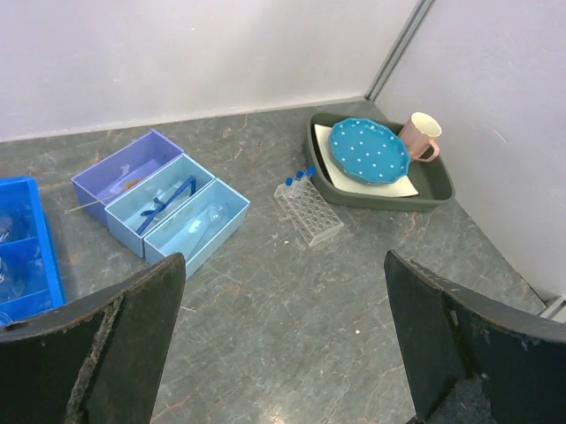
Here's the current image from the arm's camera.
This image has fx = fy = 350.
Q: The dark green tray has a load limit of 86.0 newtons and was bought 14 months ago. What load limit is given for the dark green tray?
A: 86.0 newtons
Q: What's nearer the camera in this picture, the compartment box at pixel <161, 196> or the spot at <358, 35>?
A: compartment box at pixel <161, 196>
Q: What is the true 3D distance from the spot at <39, 122> to the compartment box at pixel <161, 196> in inches? No need to be exact. Leave out the unit.
A: 10
Q: Distance of the spot at <243, 113> from camera < 20 inches? Write 1 for yes and 0 for no.
A: 0
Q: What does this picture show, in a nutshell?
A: It shows a gripper's view of a grey tabletop with colourful storage boxes, a clear rack, and a tray of dishes.
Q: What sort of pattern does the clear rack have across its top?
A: It has a regular grid of holes.
Q: What's the camera depth reading for the spot at <328, 336> in inches? No need to be exact. Leave out the unit.
A: 23
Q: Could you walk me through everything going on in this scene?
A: A dark, speckled work surface with pale walls behind it holds several containers, seen between two black gripper fingers. On the left are a bright blue bin with clear items in it and a group of purple and light blue boxes, while a clear rack with a few blue caps or tubes at one corner sits near the middle. At the back right, a dark green tray holds a blue plate, a pinkish mug and a flat cream-coloured item.
